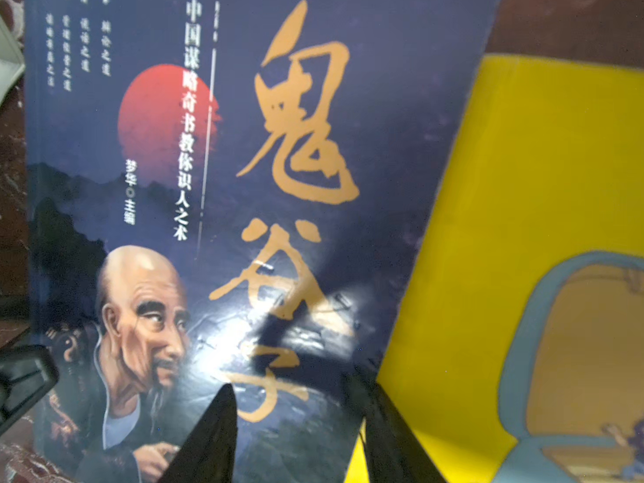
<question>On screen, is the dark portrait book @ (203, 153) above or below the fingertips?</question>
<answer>In the shot, the dark portrait book @ (203, 153) is above the fingertips.</answer>
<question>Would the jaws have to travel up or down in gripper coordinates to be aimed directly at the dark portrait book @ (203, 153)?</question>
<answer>Go up.</answer>
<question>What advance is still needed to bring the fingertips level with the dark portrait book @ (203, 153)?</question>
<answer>28 mm in the pointing direction.</answer>
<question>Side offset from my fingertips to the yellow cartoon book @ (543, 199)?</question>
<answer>57 mm right, roughly.</answer>
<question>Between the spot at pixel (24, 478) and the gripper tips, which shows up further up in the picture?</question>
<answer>In the picture, the gripper tips appear further up.</answer>
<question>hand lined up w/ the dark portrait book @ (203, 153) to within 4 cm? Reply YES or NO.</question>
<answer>NO</answer>
